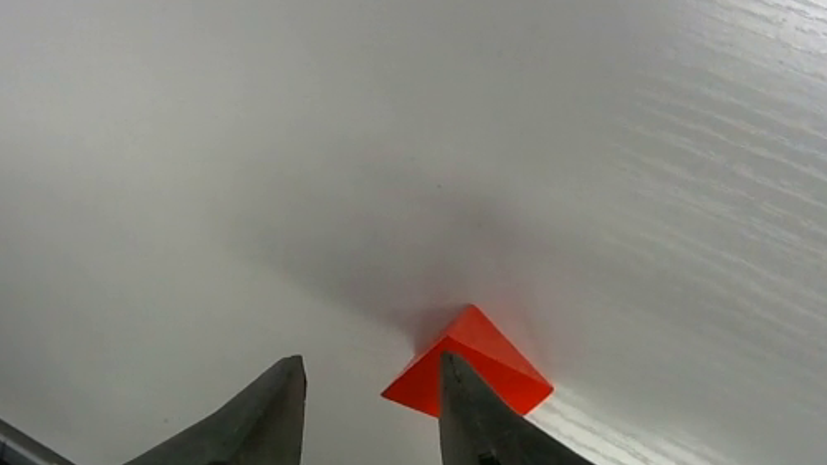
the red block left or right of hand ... right
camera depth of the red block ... 17.1 cm
